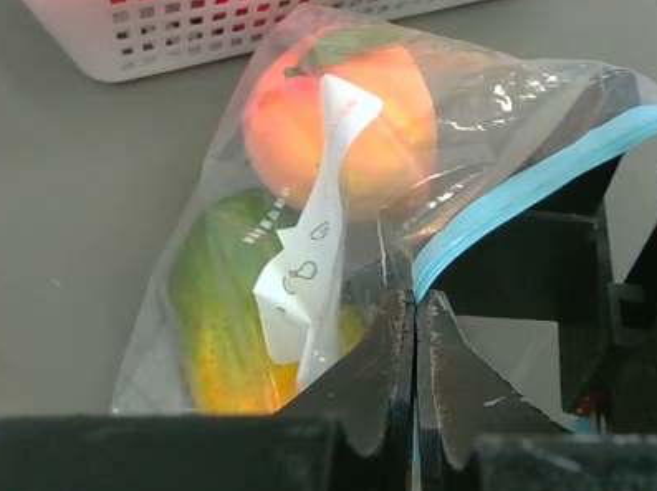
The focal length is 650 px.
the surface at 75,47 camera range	288 millimetres
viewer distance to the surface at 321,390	92 millimetres
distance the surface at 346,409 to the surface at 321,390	8 millimetres
